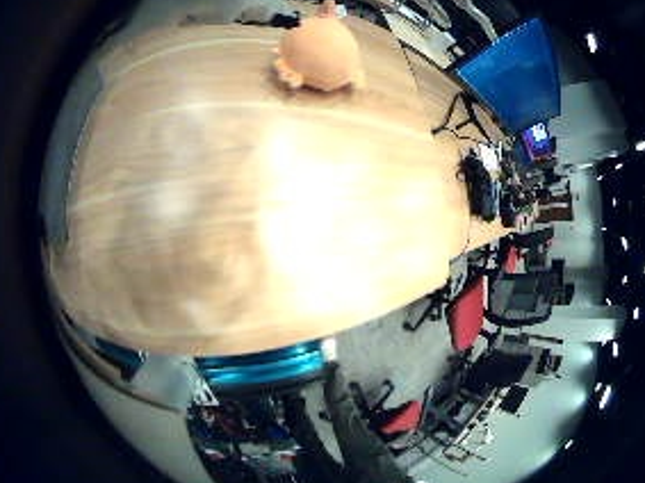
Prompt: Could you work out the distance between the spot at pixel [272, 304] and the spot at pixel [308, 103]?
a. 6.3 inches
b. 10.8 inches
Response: b. 10.8 inches

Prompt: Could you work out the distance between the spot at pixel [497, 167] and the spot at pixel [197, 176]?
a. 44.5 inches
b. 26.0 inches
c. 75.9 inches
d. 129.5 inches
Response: a. 44.5 inches

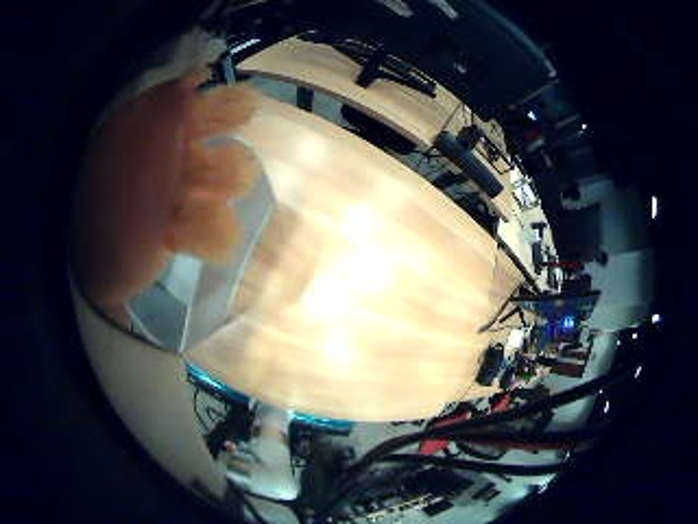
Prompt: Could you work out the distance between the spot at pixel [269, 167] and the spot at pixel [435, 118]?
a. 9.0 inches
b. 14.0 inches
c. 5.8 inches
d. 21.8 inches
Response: d. 21.8 inches

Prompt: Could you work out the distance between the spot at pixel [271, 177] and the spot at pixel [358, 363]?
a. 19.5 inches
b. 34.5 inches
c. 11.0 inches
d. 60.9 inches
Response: a. 19.5 inches

